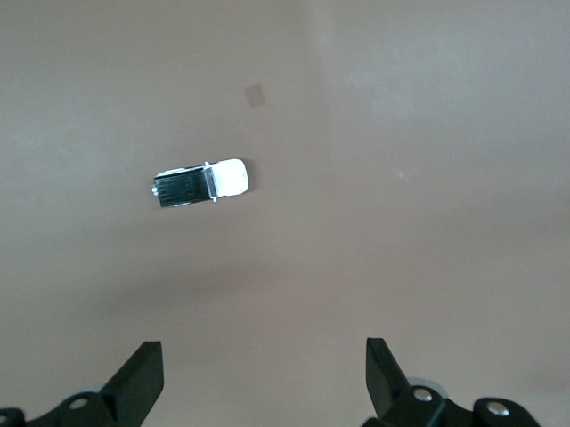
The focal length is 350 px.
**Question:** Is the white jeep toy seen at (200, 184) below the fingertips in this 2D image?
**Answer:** No.

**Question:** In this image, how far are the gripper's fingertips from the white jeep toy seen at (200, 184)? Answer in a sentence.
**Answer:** The separation between the fingertips and the white jeep toy seen at (200, 184) measures 0.354 m.

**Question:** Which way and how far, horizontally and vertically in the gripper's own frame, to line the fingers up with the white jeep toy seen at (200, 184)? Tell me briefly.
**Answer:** Move the gripper 0.112 m left and 0.080 m up.

